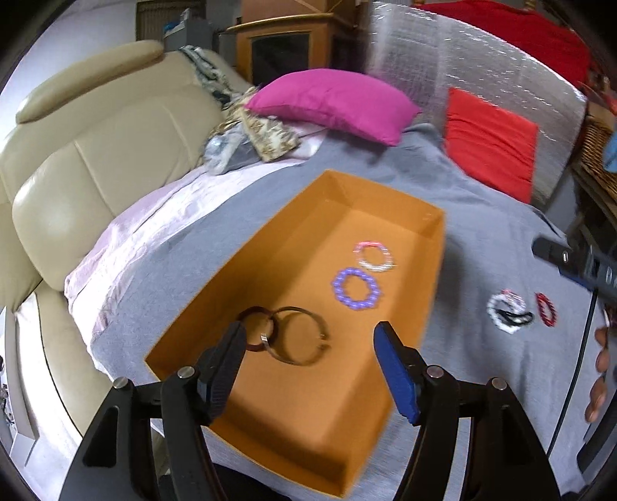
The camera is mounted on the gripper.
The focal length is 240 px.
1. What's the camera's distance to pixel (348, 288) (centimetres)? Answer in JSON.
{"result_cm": 28.0}
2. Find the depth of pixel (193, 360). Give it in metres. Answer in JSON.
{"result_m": 0.216}
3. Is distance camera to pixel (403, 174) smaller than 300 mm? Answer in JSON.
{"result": false}
